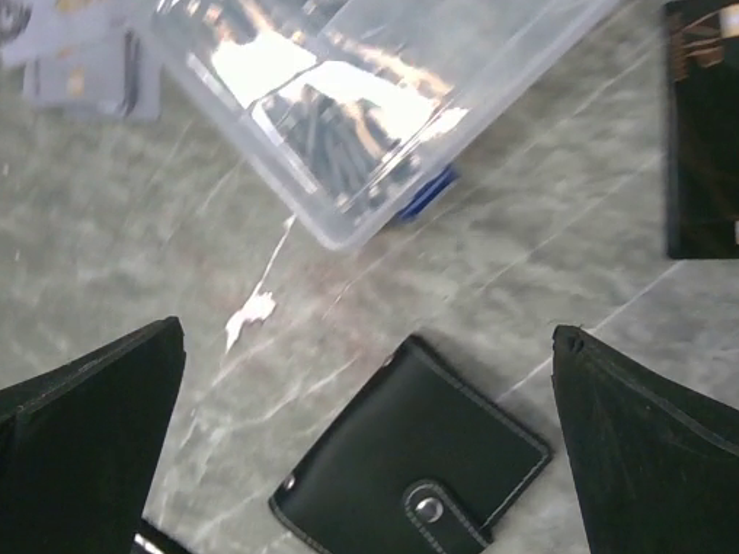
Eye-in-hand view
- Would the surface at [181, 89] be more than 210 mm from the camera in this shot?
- yes
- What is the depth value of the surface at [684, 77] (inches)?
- approximately 9.2 in
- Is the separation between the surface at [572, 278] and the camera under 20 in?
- yes
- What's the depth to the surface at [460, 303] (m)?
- approximately 0.271 m
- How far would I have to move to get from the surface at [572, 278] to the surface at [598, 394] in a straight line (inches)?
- approximately 5.9 in
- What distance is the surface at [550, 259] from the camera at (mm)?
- approximately 259 mm
